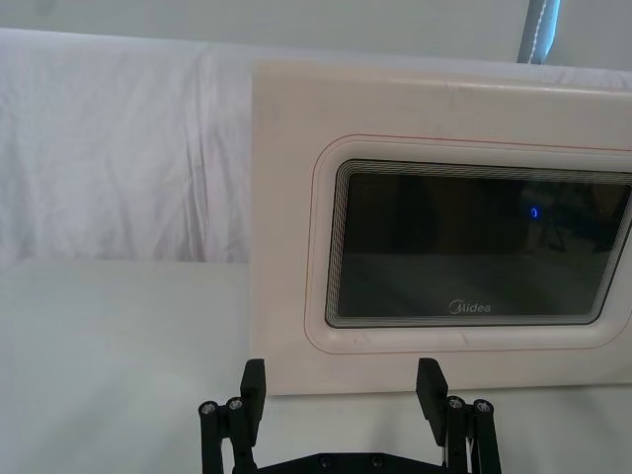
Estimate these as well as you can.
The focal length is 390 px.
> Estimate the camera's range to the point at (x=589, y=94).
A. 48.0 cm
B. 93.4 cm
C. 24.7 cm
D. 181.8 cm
C
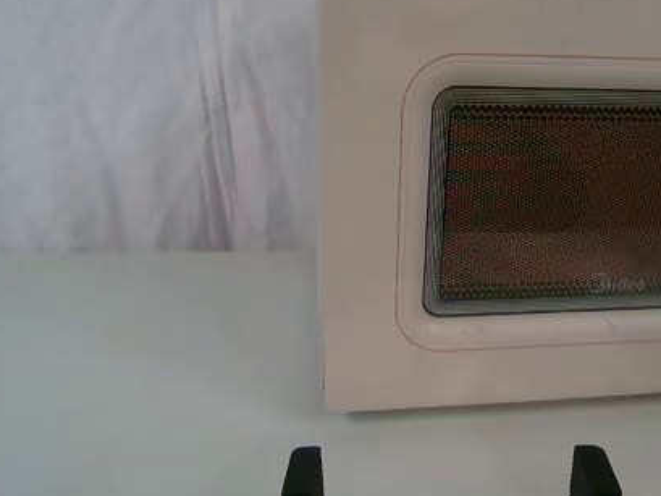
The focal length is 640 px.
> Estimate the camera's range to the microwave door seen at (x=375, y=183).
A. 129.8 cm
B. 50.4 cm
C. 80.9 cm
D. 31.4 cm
D
